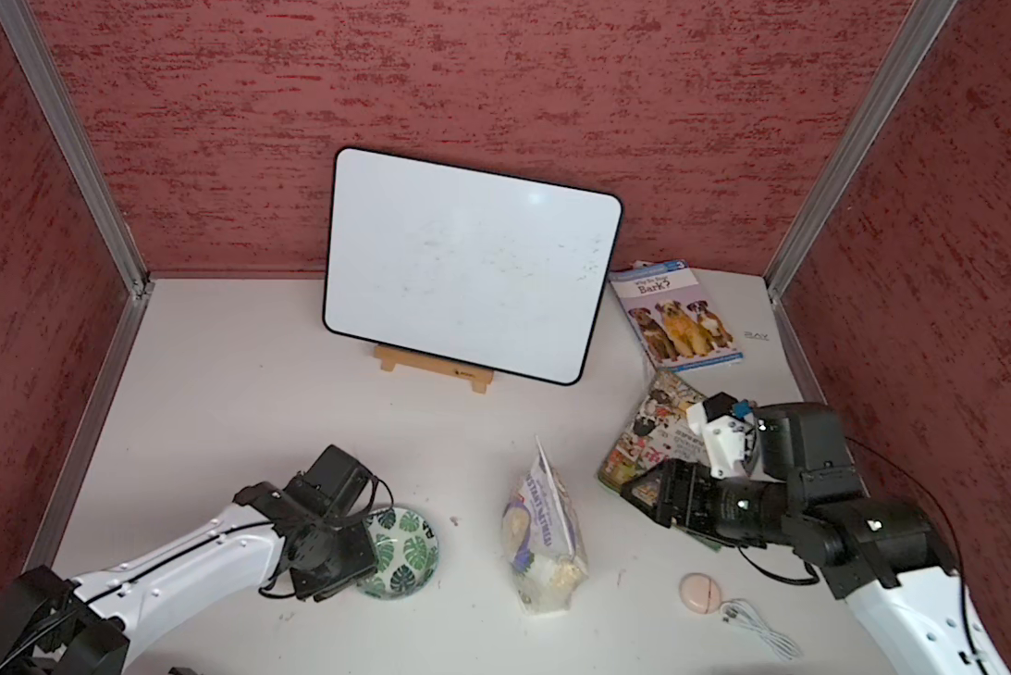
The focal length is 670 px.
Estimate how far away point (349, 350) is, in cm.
109.5
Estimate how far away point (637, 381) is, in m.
1.096
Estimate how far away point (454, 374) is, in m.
1.037
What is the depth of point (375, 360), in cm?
108.9
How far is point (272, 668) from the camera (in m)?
0.814
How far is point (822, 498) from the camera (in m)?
0.553
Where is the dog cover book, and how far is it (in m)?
(680, 329), 1.131 m
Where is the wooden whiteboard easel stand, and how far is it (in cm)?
(481, 381), 105.1 cm
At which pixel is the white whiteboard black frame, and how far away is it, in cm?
(498, 277), 97.5 cm
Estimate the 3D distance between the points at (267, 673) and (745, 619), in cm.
59.6
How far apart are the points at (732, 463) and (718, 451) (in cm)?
1.7
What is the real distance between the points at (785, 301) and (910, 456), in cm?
41.4
